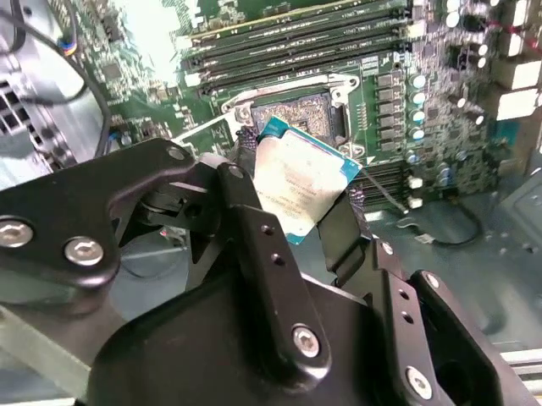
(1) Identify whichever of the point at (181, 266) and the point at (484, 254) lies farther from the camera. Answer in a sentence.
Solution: Measured from the camera, the farther of the point at (181, 266) and the point at (484, 254) is the point at (181, 266).
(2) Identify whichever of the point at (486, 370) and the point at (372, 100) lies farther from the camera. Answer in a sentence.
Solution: Measured from the camera, the farther of the point at (486, 370) and the point at (372, 100) is the point at (372, 100).
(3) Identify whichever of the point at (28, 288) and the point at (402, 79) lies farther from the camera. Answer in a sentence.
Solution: Measured from the camera, the farther of the point at (28, 288) and the point at (402, 79) is the point at (402, 79).
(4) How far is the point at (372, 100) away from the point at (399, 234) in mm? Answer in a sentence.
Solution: The vector from the point at (372, 100) to the point at (399, 234) has a length of 112 millimetres.
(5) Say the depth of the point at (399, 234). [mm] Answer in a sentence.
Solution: The point at (399, 234) appears at a camera distance of 279 millimetres.
